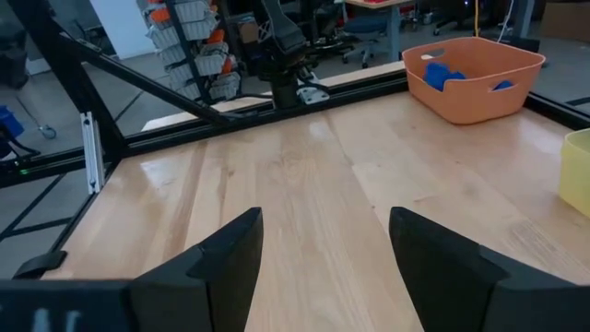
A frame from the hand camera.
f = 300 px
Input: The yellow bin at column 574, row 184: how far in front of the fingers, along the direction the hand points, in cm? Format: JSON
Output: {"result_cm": 16.8}
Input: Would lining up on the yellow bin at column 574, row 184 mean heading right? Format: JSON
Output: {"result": true}
